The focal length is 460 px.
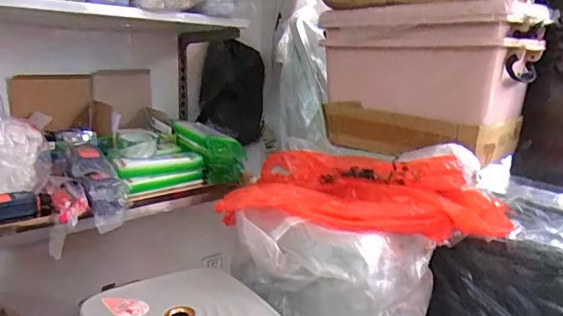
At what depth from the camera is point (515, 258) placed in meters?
0.878

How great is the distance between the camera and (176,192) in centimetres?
97.5

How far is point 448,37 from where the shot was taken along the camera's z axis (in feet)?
3.156

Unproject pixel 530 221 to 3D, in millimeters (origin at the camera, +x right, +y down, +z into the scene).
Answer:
(470, 120, 918)

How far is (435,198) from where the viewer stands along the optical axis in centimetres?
86.1

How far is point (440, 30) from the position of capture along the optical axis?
0.966m

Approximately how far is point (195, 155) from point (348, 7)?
19.37 inches

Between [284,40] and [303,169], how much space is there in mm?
444

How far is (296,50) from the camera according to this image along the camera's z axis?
1.238 m

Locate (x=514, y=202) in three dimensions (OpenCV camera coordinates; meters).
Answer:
(0.455, 0.086, 0.948)

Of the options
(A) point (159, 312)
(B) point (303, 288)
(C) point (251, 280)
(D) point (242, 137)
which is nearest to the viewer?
(A) point (159, 312)

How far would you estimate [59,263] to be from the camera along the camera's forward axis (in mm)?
1065

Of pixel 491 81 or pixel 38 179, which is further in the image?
pixel 491 81

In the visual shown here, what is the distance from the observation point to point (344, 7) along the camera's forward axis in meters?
1.084

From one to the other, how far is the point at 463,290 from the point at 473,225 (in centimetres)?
19.0

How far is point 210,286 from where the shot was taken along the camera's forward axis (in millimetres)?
753

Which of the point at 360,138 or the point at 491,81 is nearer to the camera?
the point at 491,81

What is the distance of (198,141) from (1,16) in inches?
18.69

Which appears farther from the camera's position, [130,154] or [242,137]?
[242,137]

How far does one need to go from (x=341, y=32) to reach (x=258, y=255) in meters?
0.589

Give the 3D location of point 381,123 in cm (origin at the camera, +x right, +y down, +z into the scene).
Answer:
(22.7, -7.9, 107.7)

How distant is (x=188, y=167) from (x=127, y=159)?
0.415 feet

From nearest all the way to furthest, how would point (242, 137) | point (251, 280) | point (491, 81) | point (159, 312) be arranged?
point (159, 312) → point (251, 280) → point (491, 81) → point (242, 137)
